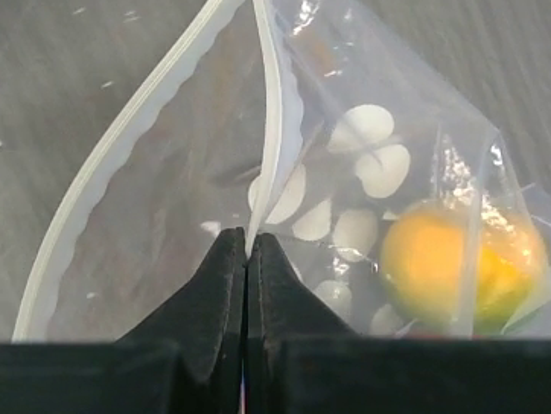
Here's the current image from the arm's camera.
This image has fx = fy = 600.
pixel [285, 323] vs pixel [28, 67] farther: pixel [28, 67]
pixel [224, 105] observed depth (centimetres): 28.4
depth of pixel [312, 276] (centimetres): 28.3
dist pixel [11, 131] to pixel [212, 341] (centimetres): 20.7
